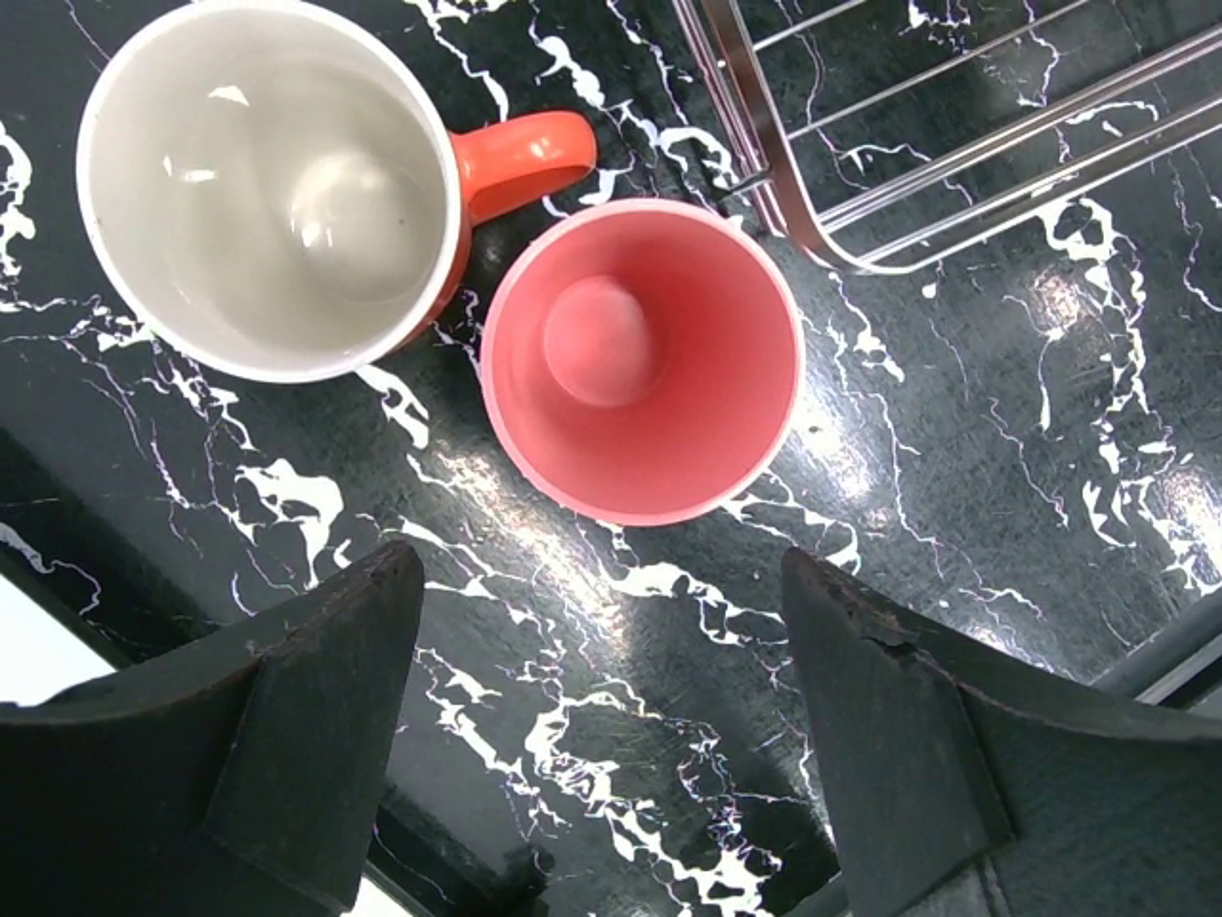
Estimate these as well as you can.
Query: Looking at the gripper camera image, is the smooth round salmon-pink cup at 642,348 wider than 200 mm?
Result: No.
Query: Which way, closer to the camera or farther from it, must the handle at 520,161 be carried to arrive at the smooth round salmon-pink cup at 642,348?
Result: Farther.
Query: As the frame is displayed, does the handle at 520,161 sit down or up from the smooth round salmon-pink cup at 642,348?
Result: Up.
